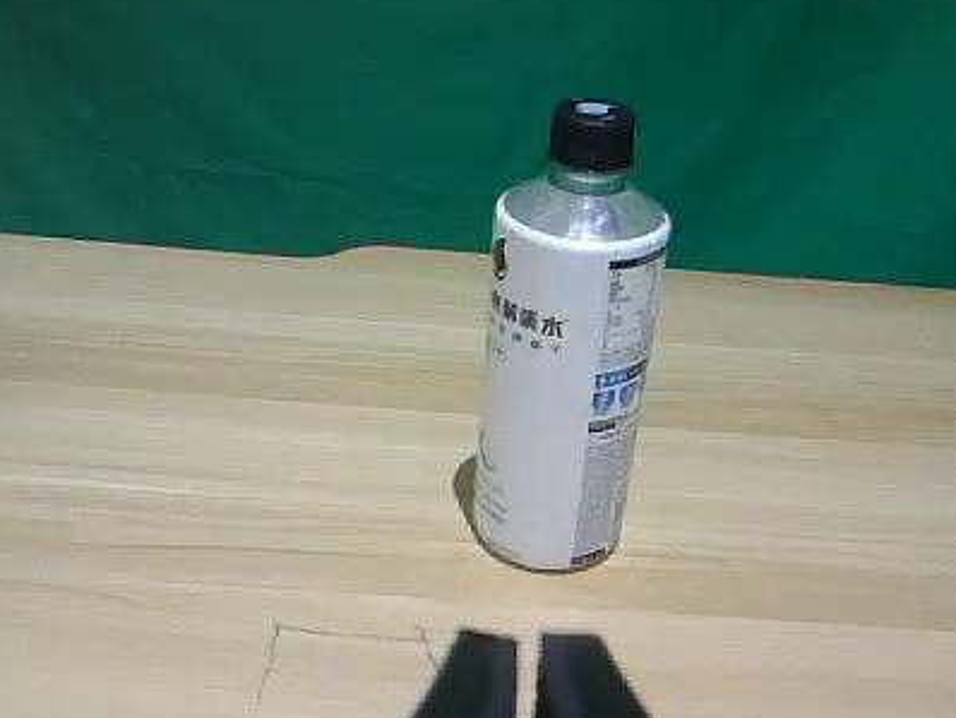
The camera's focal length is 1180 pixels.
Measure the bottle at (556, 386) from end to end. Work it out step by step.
Physical span ≈ 19.2 cm
Opposite edges: (528, 568), (602, 98)
Span in pixels = √((602 − 528)² + (568 − 98)²) = 476 px
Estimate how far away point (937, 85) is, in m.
0.687
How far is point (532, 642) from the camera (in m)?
0.465
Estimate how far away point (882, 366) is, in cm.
67.5
